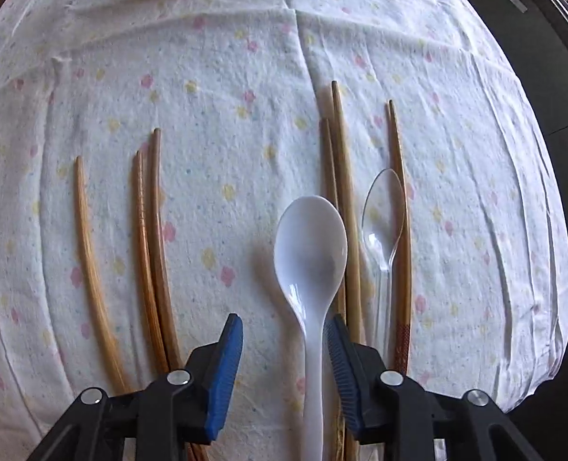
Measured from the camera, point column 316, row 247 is 14.7 centimeters away.
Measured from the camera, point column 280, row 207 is 15.8 centimeters away.
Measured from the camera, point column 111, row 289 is 13.5 centimeters away.
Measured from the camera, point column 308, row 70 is 17.4 centimeters away.
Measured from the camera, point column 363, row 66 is 18.4 centimeters away.
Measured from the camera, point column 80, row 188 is 13.5 centimeters away.
